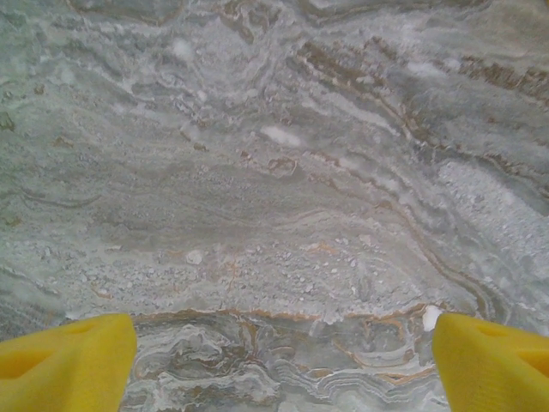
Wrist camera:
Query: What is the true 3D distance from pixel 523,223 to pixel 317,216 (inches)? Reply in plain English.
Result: I'd say 7.0 in.
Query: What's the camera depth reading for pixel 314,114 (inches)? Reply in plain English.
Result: The camera is 10.9 in from pixel 314,114.
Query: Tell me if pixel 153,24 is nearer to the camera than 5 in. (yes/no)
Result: no
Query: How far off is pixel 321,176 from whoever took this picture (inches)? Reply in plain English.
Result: Pixel 321,176 sits about 10.3 in away.
